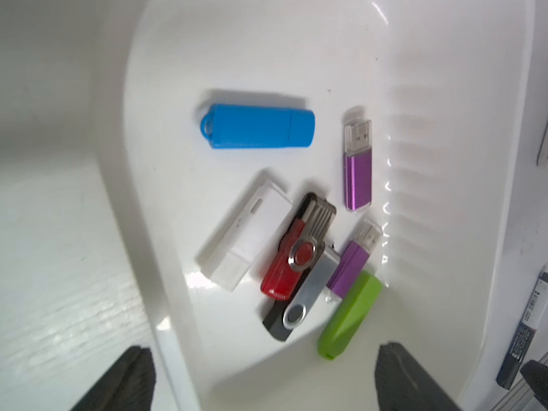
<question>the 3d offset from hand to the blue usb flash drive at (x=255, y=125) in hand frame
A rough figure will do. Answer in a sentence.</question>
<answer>It needs 1 centimetre to the left, 4 centimetres up and 8 centimetres forward.</answer>
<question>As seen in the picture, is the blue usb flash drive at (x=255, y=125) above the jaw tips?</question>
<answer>Yes.</answer>
